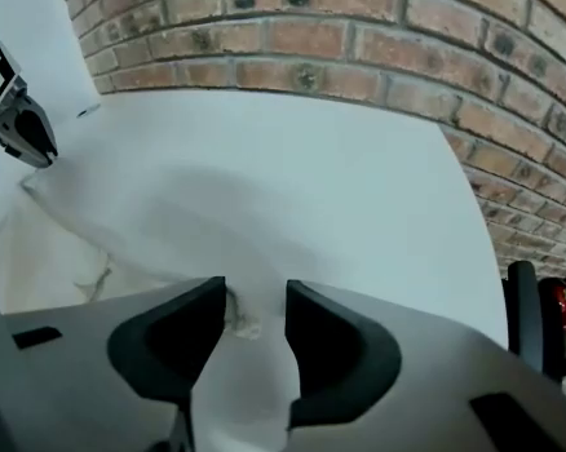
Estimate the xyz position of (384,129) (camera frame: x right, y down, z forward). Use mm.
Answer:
(130, -114, 212)

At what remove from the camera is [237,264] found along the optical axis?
0.120m

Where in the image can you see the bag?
[43, 252]

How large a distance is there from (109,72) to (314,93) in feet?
1.655

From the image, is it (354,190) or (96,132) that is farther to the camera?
(96,132)

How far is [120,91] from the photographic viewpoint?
1.033ft

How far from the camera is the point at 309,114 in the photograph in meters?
0.227

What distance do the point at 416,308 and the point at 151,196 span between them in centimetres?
21.9

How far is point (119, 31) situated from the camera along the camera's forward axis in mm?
186

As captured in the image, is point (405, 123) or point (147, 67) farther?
point (147, 67)

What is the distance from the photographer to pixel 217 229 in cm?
13.3

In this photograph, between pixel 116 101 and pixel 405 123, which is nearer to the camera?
pixel 405 123

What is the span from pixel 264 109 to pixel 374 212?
0.198m

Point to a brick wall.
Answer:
(366, 4)

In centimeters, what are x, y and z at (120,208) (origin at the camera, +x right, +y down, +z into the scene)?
(-14.0, -0.9, 13.7)

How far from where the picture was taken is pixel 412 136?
0.682 ft

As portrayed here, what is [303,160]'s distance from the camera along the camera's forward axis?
0.572 ft

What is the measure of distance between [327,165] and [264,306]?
0.420 feet

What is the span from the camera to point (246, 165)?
6.66 inches
